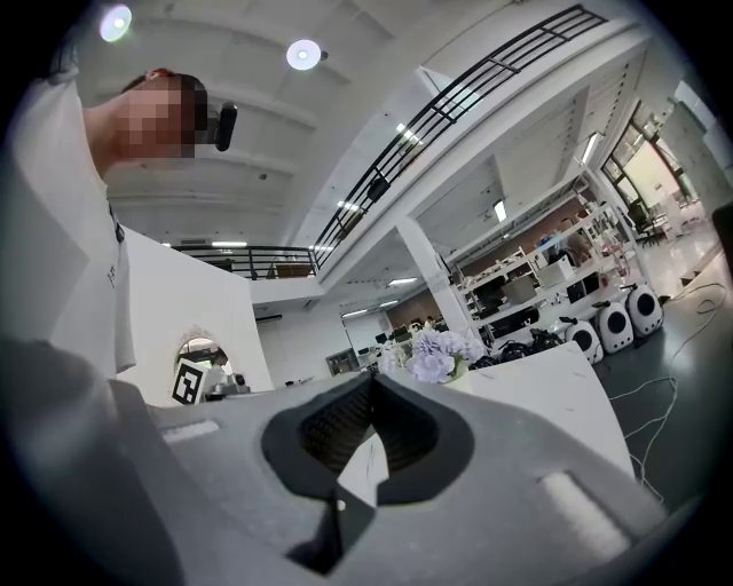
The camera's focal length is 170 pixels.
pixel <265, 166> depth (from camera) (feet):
12
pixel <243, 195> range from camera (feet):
13
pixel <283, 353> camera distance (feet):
12
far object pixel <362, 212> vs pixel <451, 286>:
pixel <362, 212>
